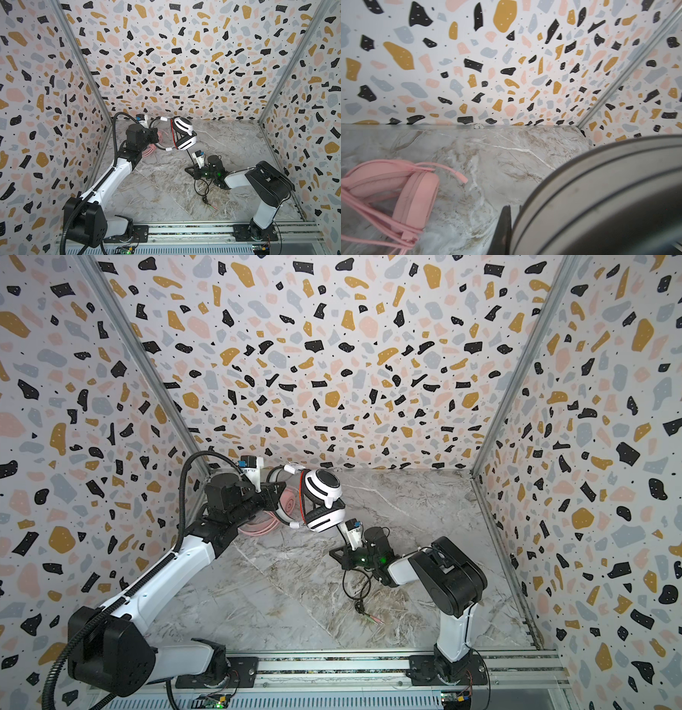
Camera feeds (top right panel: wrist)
Prompt: Which is closest to the camera between point (512, 108) and the pink headphones at (408, 197)?
Response: It looks like the pink headphones at (408, 197) is nearer.

Prompt: camera to point (639, 31) distance pls
A rough figure will do.
Response: It's about 535 millimeters away.

Prompt: Tell me how far into the scene point (397, 243) sits, measured from the camera. A rough figure will do.
Response: About 234 millimeters from the camera.

Prompt: What depth would a depth sensor at the camera report for point (509, 217)? A rough figure will do.
Response: 80 millimeters or so.

